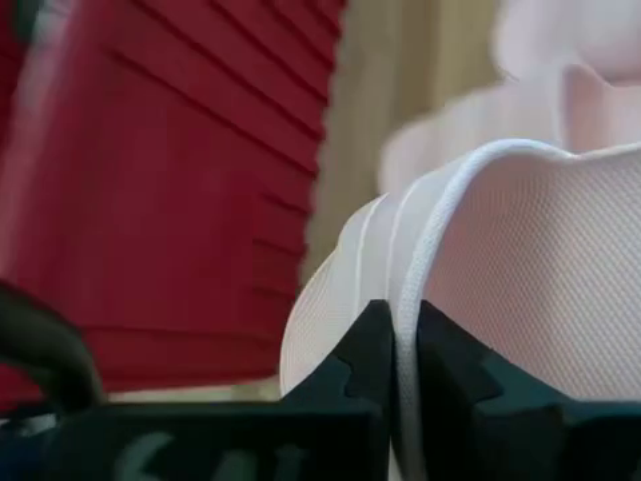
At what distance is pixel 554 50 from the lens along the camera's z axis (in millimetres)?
224

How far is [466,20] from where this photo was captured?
0.297 metres

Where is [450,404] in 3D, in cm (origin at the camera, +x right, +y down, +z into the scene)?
(2.0, 2.5, 6.4)

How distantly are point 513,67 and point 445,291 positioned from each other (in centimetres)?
16.9

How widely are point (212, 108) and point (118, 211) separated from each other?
0.086 meters

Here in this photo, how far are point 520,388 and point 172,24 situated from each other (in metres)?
0.249

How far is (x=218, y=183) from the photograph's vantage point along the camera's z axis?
27.1cm

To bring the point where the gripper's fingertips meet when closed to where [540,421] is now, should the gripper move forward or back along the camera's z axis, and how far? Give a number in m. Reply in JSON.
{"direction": "back", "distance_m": 0.068}

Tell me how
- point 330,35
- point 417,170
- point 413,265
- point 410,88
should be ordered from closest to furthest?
point 413,265 → point 417,170 → point 410,88 → point 330,35

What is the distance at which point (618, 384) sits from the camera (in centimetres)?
12.5

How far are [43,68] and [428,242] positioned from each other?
173 millimetres

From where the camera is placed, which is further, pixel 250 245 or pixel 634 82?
pixel 250 245

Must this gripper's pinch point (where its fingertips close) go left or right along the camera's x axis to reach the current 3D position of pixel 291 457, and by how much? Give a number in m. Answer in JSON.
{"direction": "left", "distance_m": 0.023}

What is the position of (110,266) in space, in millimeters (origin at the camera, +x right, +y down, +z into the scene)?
(-102, 13, 220)

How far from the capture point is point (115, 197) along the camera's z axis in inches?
8.60

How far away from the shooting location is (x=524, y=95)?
19.8 centimetres

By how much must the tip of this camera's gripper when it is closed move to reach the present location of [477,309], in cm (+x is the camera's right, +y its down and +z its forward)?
(3.2, 0.3, 3.2)

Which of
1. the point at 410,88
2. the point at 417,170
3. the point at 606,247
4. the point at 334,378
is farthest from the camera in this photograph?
the point at 410,88

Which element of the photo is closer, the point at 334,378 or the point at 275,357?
the point at 334,378

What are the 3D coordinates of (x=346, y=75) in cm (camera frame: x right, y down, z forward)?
(2.2, -13.7, 35.9)

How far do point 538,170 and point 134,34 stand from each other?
19.7 cm

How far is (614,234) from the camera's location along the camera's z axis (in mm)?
128

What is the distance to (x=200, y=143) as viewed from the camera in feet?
0.857

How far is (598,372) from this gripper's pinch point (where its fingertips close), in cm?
7.4

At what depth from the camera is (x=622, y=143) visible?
19.2 cm

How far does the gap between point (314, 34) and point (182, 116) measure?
14.5cm

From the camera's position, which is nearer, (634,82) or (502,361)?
(502,361)
